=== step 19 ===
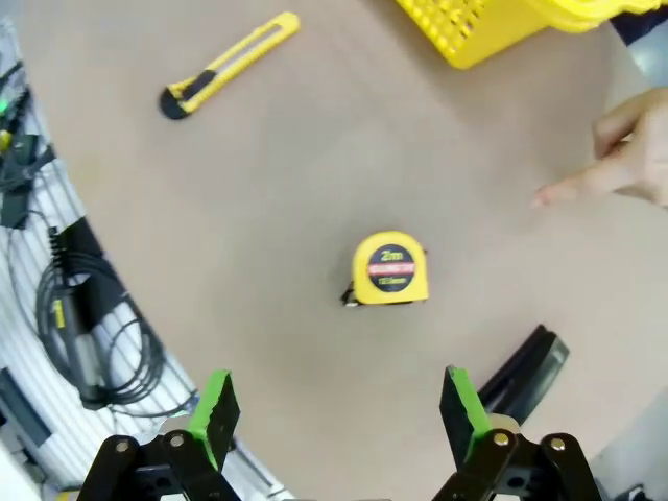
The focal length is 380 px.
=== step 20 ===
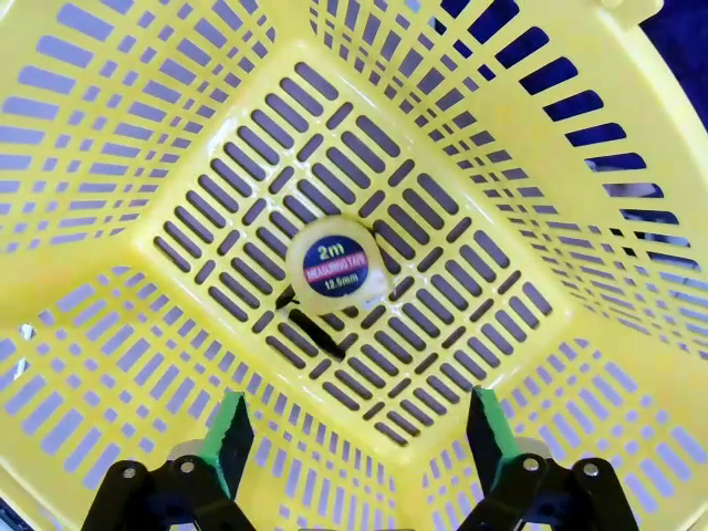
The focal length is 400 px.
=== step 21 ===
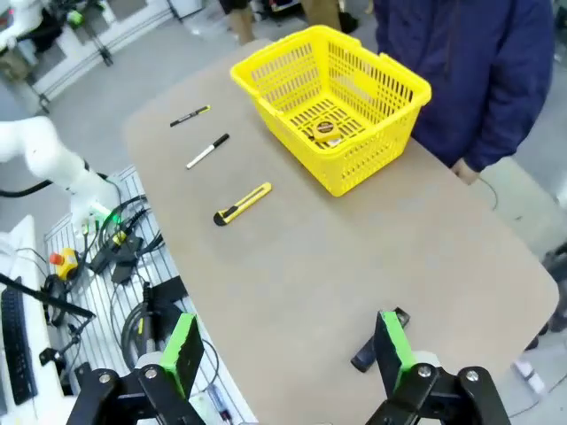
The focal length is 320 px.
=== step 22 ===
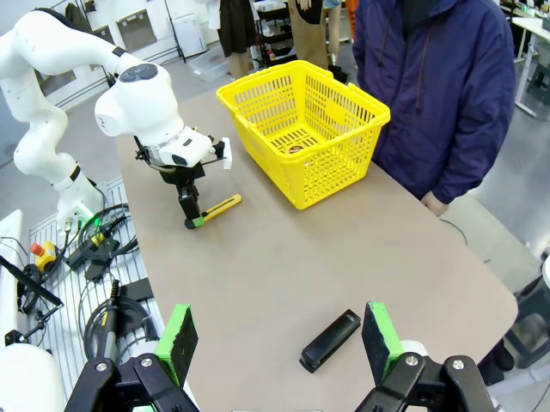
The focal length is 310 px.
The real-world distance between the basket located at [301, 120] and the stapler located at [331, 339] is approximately 61.5 cm.
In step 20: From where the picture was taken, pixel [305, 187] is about 25.4 cm away.
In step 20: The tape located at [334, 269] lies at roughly 23.9 cm from the camera.
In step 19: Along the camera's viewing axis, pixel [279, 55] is 30.0 cm out.
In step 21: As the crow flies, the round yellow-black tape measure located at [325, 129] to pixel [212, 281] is 41.5 cm.
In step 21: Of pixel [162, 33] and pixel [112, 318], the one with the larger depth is pixel [162, 33].
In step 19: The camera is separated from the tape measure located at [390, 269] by 29.8 cm.
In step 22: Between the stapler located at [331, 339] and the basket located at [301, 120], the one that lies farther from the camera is the basket.
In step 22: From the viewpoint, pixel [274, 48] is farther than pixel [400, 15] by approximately 249.8 cm.
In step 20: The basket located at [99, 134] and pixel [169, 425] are 14.8 cm apart.
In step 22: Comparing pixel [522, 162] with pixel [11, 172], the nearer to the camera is pixel [522, 162].
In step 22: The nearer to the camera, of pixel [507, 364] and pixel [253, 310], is pixel [253, 310].
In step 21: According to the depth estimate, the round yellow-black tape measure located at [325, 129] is 71.0 cm from the camera.
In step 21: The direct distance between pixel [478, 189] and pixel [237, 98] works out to 140.2 cm.
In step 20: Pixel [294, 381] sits 28.6 cm from the camera.
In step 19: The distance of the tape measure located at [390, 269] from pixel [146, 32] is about 32.8 cm.
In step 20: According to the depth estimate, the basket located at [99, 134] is 14.9 cm from the camera.
